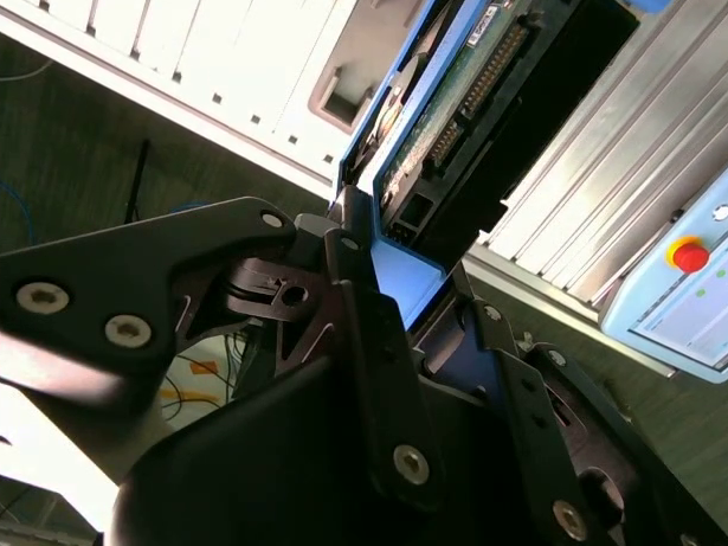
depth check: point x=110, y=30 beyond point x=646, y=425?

No

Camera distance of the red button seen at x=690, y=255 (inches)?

The camera is 18.2 inches from the red button seen at x=690, y=255.

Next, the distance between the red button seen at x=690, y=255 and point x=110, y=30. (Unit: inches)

~23.1 inches

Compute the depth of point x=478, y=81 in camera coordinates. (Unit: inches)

It's 4.5 inches away.

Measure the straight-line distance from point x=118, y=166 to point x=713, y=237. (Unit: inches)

54.2 inches

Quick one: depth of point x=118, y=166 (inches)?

Roughly 52.0 inches from the viewpoint.

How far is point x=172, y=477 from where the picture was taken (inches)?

2.2 inches from the camera.

